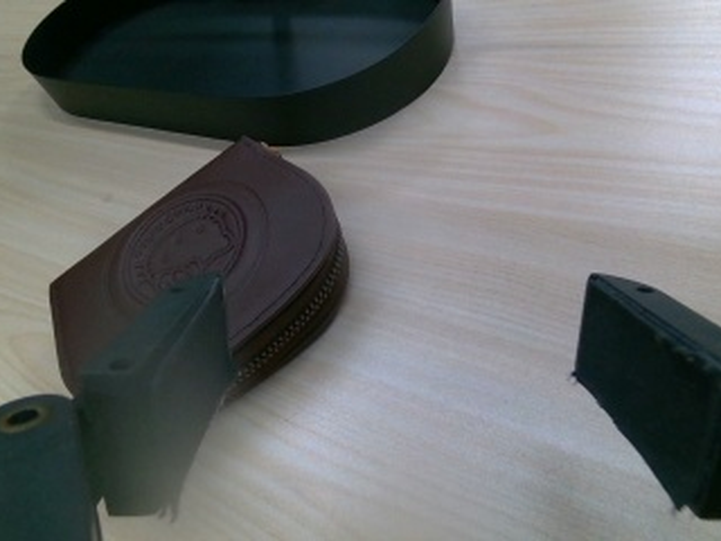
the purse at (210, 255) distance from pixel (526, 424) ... 116 millimetres
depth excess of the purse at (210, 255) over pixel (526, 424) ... 26 millimetres
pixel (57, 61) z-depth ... 353 millimetres
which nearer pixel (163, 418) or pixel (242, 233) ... Pixel (163, 418)
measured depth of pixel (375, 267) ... 190 millimetres
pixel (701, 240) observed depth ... 166 millimetres
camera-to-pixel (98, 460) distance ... 67 millimetres
